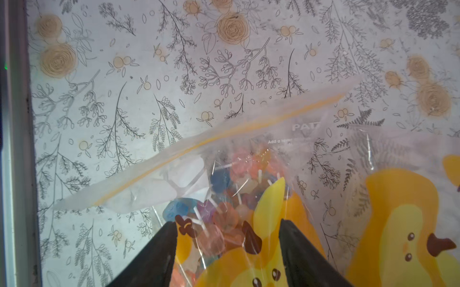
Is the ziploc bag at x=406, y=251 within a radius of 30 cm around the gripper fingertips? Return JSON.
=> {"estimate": true}
